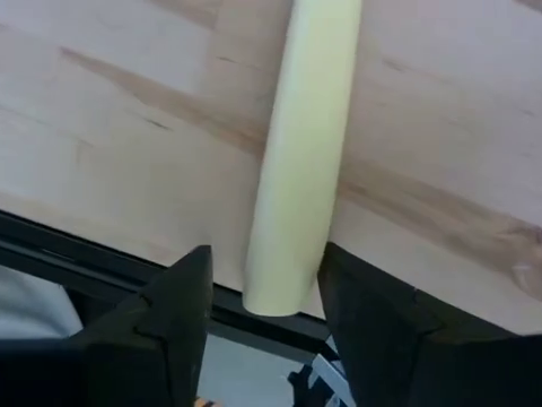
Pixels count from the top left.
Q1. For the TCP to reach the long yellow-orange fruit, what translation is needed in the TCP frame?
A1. Relative to the gripper's fingertips, the long yellow-orange fruit is positioned 3 millimeters to the right, 36 millimeters up and 18 millimeters back.

